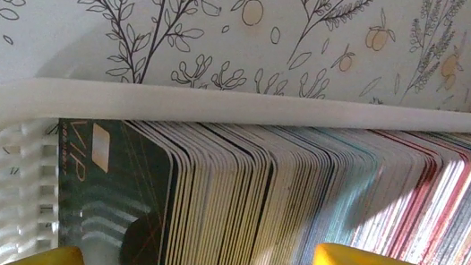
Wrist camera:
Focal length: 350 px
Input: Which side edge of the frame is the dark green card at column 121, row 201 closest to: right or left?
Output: left
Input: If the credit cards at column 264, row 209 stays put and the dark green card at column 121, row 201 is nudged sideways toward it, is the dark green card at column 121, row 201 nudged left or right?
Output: right
